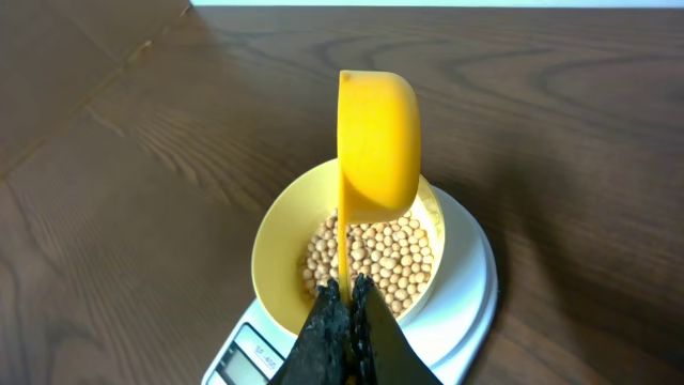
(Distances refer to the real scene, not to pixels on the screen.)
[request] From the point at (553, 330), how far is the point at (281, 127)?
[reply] around 33.4 cm
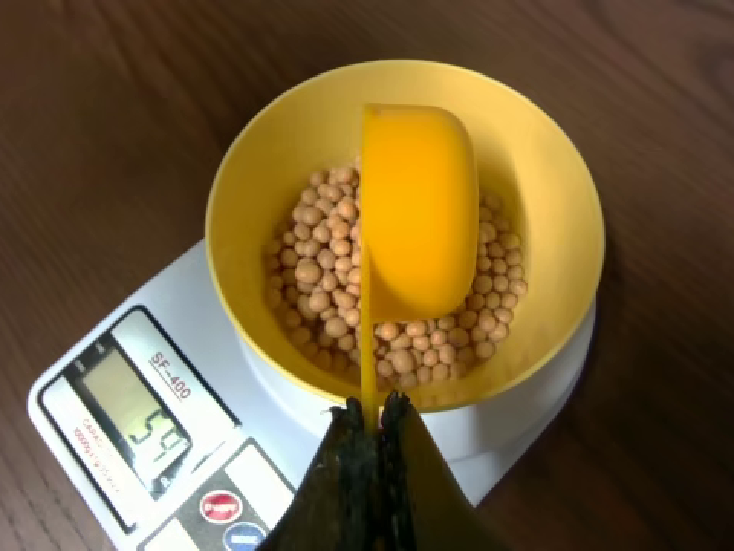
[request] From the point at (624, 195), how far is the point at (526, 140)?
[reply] around 11.0 cm
